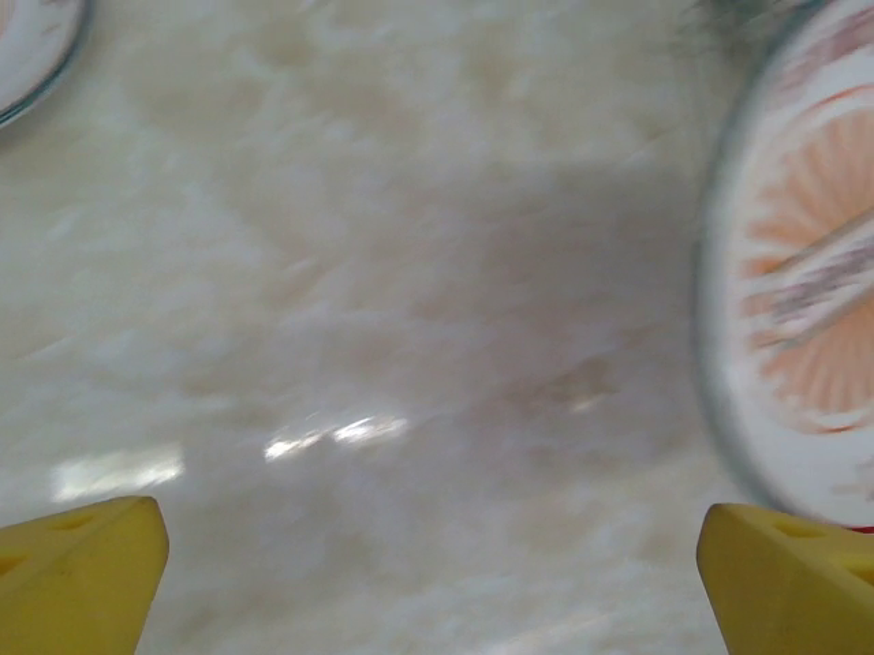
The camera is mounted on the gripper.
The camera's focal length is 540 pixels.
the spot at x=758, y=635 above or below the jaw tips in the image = below
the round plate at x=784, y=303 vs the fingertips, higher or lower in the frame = higher
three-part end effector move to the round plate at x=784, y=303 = 119 millimeters to the right, 2 millimeters up and 97 millimeters forward
